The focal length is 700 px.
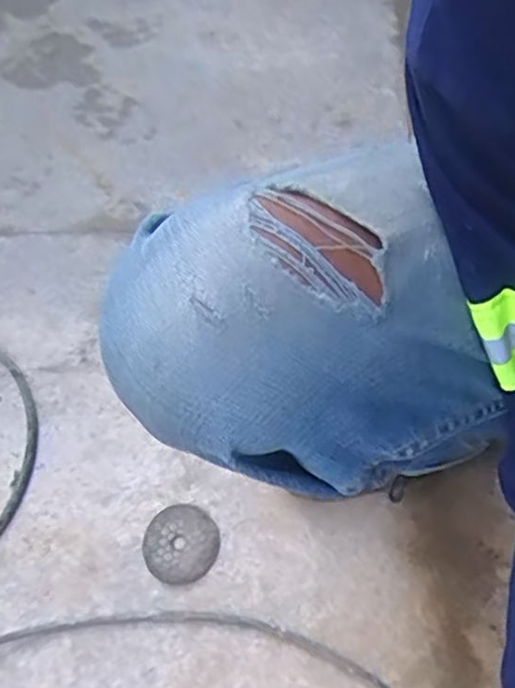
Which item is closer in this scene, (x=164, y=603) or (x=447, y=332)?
(x=447, y=332)

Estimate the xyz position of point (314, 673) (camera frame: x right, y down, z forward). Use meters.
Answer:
(0.049, 0.281, 0.599)

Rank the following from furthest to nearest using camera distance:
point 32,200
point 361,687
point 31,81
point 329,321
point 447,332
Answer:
point 31,81, point 32,200, point 361,687, point 447,332, point 329,321

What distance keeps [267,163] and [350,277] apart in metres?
0.637

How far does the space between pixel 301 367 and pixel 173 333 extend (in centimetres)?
4.9

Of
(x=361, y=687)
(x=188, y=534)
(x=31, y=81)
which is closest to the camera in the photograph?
(x=361, y=687)

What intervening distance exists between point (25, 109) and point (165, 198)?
24.4cm

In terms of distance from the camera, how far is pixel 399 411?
0.295m

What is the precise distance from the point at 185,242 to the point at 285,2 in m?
0.827

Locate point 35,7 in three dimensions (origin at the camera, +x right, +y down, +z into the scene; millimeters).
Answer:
(-319, -484, 1003)

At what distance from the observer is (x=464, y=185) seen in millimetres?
278

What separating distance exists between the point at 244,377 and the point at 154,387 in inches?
1.38

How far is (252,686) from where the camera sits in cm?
59.9

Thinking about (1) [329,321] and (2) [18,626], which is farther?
(2) [18,626]

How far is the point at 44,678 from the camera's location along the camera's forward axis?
2.027ft

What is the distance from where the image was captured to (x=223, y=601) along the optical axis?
63.4 centimetres

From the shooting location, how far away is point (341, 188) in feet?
0.957

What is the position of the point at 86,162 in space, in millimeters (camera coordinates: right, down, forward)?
(-215, -228, 879)

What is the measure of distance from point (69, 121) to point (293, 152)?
29.5 cm

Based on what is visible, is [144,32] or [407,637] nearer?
[407,637]

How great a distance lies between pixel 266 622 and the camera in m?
0.621

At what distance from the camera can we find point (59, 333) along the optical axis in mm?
775

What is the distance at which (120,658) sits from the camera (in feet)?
2.025
